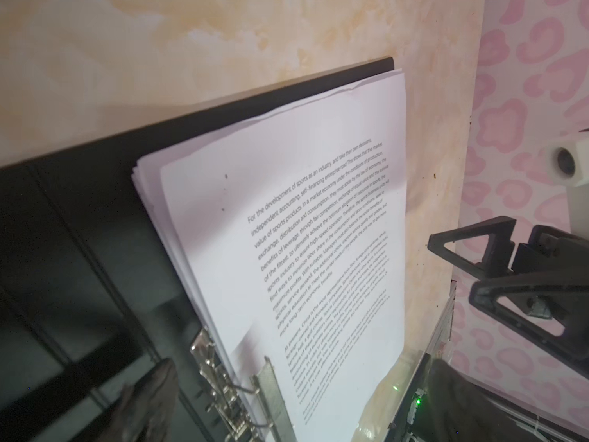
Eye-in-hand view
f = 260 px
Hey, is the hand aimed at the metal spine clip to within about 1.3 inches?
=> no
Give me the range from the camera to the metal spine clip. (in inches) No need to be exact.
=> 5
